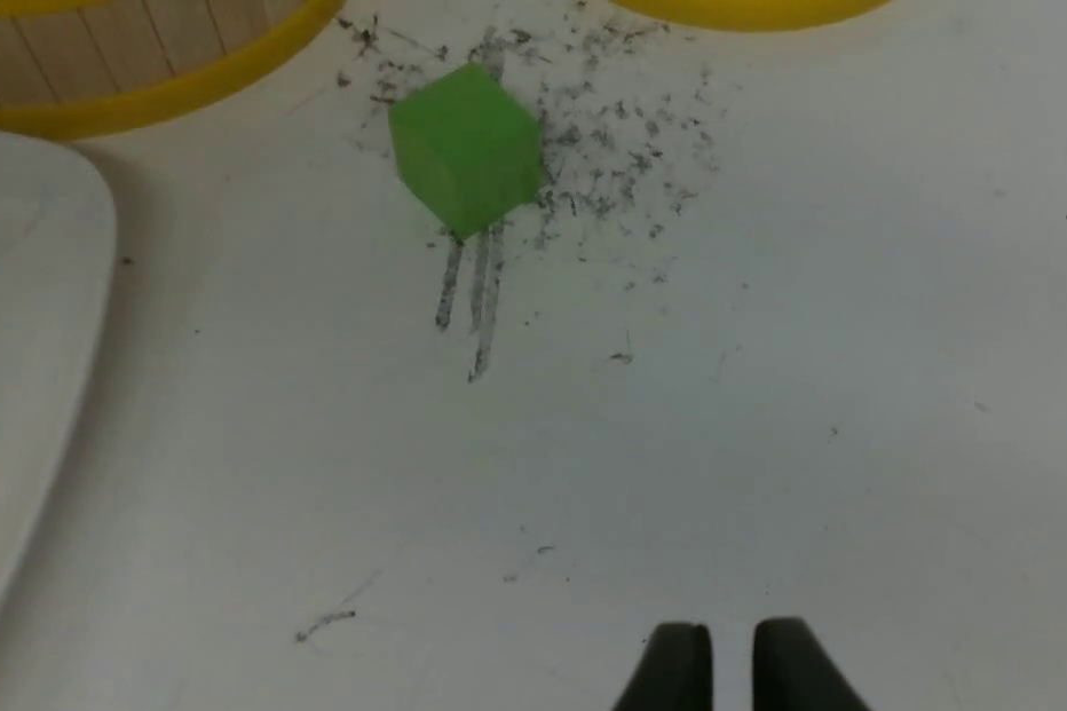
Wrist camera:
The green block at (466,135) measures 5 cm across.
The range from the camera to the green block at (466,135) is 32 cm.
